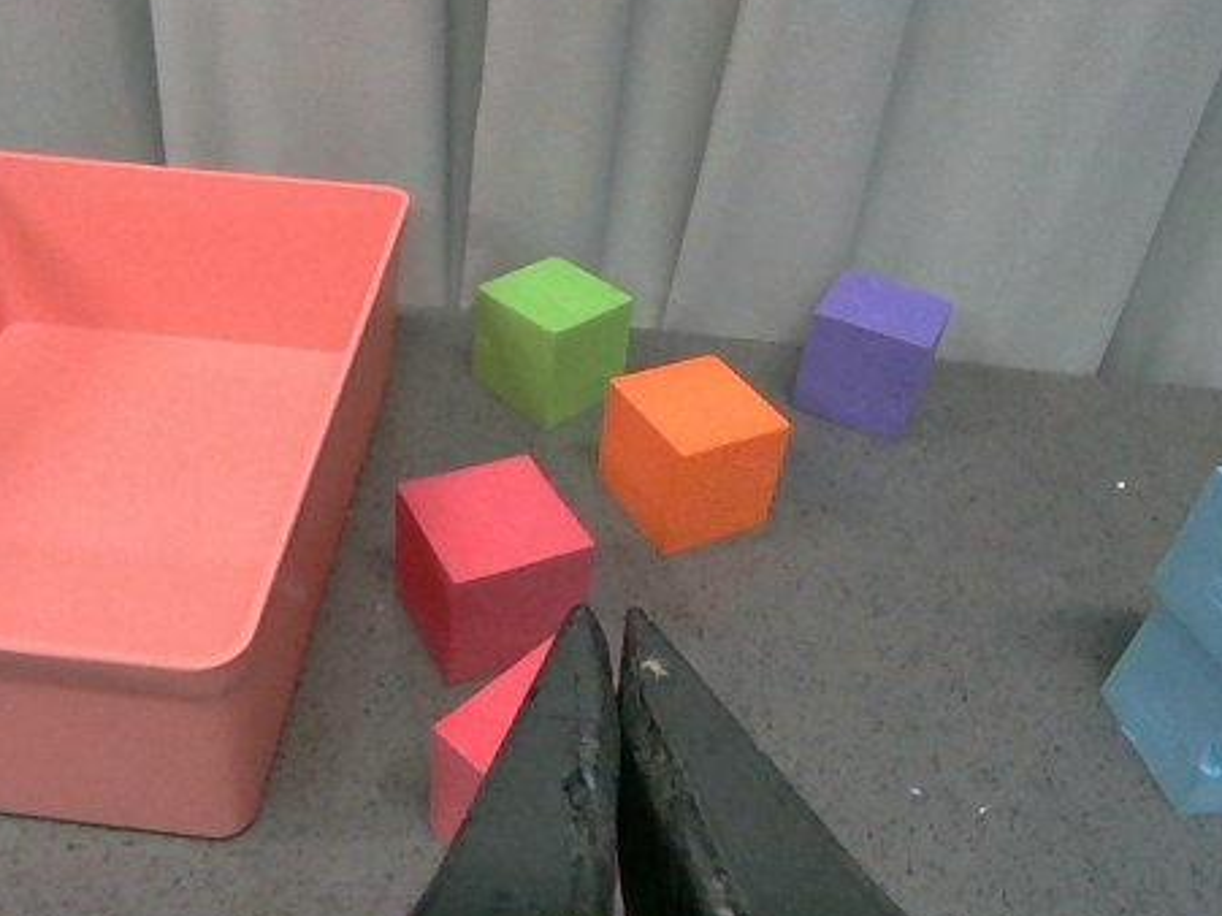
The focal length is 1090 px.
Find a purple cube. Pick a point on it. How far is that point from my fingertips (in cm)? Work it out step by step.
Where the fingertips would meet: at (600, 646), depth ≈ 10.2 cm
Purple cube: at (876, 337), depth ≈ 55.5 cm
Ahead = object depth - fingertip depth = 55.5 - 10.2 = 45.3 cm
Right of the fingertips ≈ 18.8 cm
Down from the fingertips ≈ -7.6 cm
Total distance = √(ahead² + right² + down²) = √(45.3² + 18.8² + (-7.6)²) = 49.6 cm
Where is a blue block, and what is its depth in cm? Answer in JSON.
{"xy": [1217, 752], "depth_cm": 38.2}
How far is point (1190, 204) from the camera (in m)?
0.60
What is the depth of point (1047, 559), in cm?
51.1
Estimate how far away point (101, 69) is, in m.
0.62
